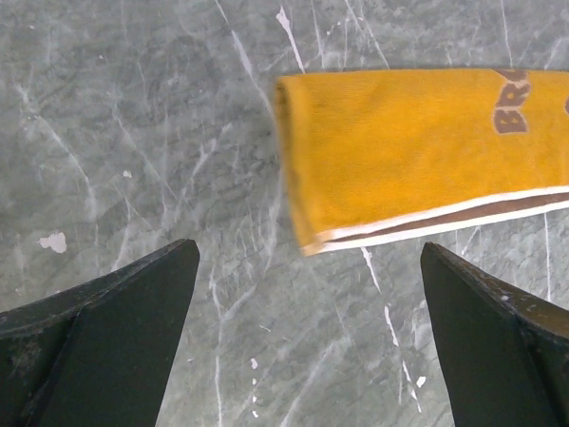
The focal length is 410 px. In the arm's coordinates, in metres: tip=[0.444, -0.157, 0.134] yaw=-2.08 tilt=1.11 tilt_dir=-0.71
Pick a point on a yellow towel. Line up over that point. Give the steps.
Yellow towel: pixel (427, 151)
Going straight down, the gripper lands at: (242, 260)
Error right in the picture ≈ 0.134 m
Error up in the picture ≈ 0.085 m
Picture right, in the arm's axes = (cos(yaw), sin(yaw)) = (cos(-2.08), sin(-2.08)) = (-0.487, -0.873)
Picture up, in the arm's axes = (-sin(yaw), cos(yaw)) = (0.873, -0.487)
Move = error right × picture right + error up × picture up = 0.134 × (-0.487, -0.873) + 0.085 × (0.873, -0.487) = (0.009, -0.158) m
Target = tip + move = (0.444, -0.157) + (0.009, -0.158) = (0.453, -0.315) m
Length of the move = √(0.009² + (-0.158)²) = 0.158 m
Lined up before the move (within 0.02 m)? 0.158 ≥ 0.02, so no
